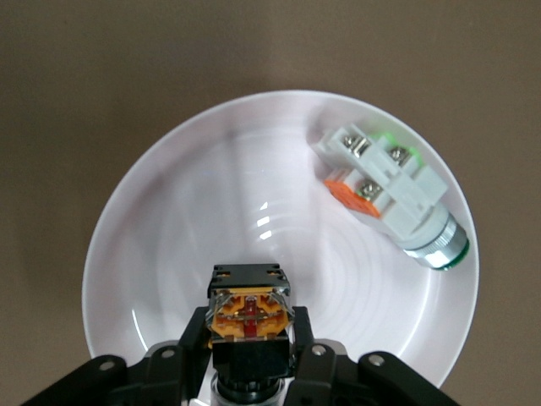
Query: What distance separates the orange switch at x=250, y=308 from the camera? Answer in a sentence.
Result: The orange switch at x=250, y=308 lies at roughly 13.9cm from the camera.
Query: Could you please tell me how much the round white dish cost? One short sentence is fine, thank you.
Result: I'm sorry, but I can't tell the dish's price from the photo.
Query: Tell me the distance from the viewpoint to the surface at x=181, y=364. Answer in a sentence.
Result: The surface at x=181, y=364 sits 11.0cm from the camera.
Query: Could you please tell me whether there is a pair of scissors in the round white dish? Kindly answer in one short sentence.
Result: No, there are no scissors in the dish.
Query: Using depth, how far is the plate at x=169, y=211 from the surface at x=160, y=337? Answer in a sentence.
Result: The actual distance between the plate at x=169, y=211 and the surface at x=160, y=337 is close to 6.2cm.
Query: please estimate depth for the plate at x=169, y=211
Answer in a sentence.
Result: The plate at x=169, y=211 is at a depth of 14.8cm.
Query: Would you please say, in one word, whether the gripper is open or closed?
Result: Closed
